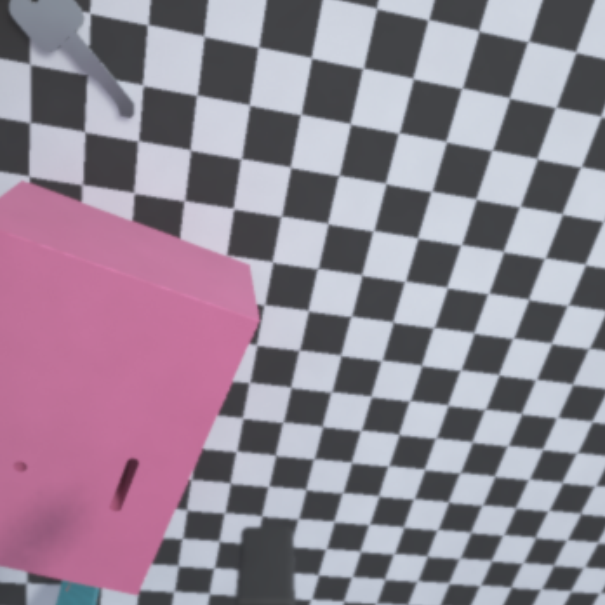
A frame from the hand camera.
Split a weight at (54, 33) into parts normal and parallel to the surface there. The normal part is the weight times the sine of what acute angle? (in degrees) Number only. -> 89
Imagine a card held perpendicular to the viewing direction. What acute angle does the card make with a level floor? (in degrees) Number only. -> 24
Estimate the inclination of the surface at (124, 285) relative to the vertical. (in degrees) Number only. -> 89
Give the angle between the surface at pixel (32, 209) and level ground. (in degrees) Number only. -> 90
